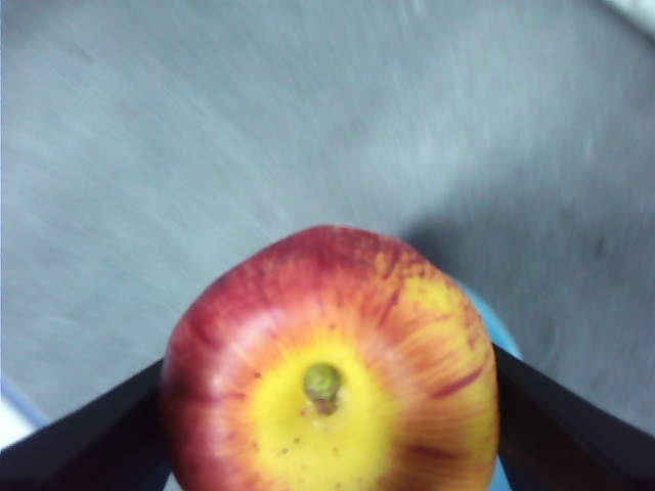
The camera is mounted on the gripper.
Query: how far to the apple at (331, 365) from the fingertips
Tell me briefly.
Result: Measured at the fingertips, my distance to the apple at (331, 365) is 4.5 cm.
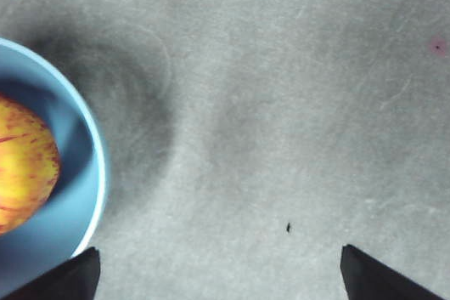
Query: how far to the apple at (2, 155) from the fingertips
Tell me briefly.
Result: Measured at the fingertips, my distance to the apple at (2, 155) is 10.3 cm.
